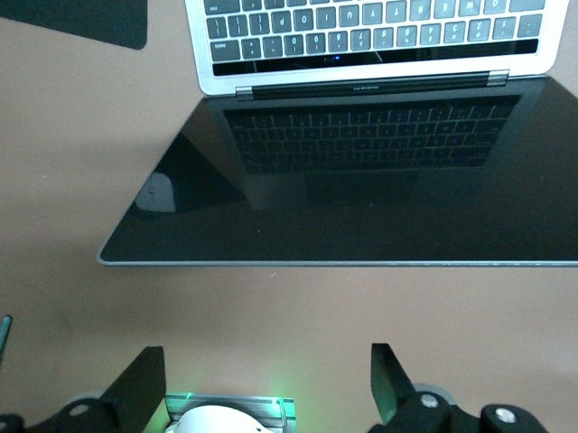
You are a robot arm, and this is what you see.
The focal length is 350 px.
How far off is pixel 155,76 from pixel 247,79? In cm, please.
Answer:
I'd say 9.1cm.
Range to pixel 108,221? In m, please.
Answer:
I'd estimate 0.406m.
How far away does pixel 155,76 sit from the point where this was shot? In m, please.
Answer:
It's about 0.331m away.
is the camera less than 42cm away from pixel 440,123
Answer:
yes
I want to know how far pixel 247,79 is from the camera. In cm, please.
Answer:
Close to 31.8cm.
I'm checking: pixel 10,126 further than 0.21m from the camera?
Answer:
yes
